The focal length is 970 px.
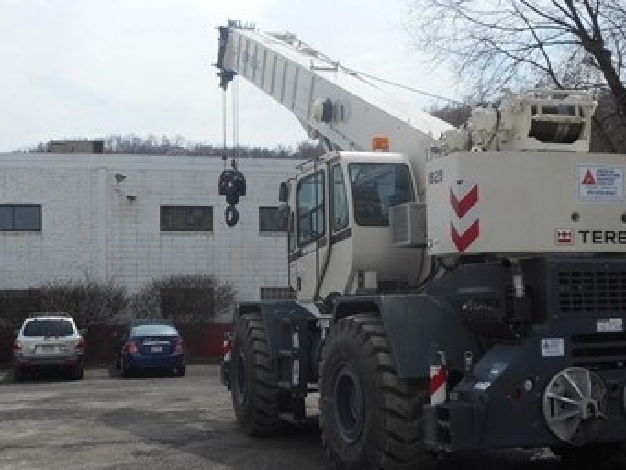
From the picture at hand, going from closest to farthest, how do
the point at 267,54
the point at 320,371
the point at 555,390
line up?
the point at 555,390 → the point at 320,371 → the point at 267,54

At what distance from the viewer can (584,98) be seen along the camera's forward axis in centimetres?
873

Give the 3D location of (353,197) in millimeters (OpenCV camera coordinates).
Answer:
(410, -386, 9979)

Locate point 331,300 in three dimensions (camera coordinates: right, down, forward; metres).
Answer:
(0.19, 0.70, 10.45)

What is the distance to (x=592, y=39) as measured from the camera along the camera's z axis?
80.3 feet

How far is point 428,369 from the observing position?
26.1 ft

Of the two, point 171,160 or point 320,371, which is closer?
point 320,371

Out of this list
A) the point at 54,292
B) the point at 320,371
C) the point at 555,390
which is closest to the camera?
the point at 555,390

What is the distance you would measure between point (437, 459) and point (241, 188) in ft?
19.1

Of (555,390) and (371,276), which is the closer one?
(555,390)

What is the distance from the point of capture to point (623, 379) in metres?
7.61

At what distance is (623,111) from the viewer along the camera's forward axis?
2420cm

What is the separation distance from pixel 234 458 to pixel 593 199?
189 inches

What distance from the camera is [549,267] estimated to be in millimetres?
7639

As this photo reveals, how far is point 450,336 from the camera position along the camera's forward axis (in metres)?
8.12

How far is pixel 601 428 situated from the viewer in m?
7.49

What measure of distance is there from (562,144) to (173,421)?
7.65 meters

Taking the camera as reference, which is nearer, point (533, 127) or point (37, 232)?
point (533, 127)

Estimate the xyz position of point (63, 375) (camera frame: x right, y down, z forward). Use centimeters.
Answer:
(-692, 389, 2645)

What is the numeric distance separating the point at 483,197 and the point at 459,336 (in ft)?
3.98

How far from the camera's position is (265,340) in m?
11.4

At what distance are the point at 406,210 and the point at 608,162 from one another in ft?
6.32

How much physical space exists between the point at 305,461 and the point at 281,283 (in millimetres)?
24688
